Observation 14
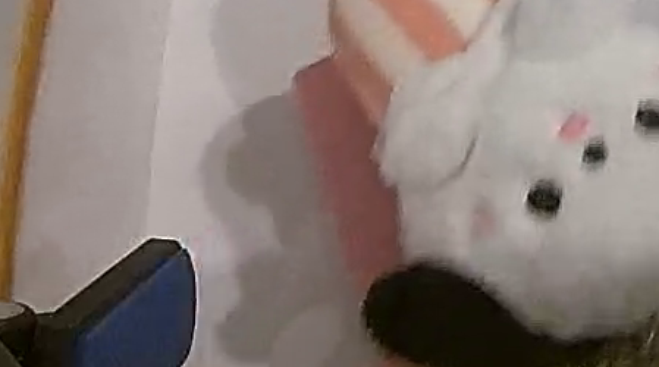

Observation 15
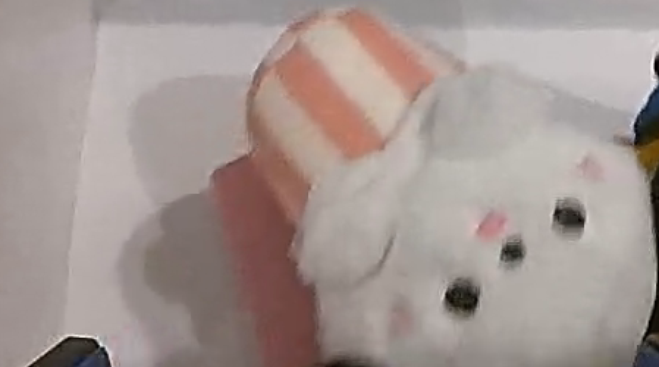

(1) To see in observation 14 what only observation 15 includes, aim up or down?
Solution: Up
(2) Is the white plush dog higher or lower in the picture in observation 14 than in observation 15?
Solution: Higher
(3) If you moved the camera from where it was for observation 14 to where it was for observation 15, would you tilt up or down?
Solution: Up
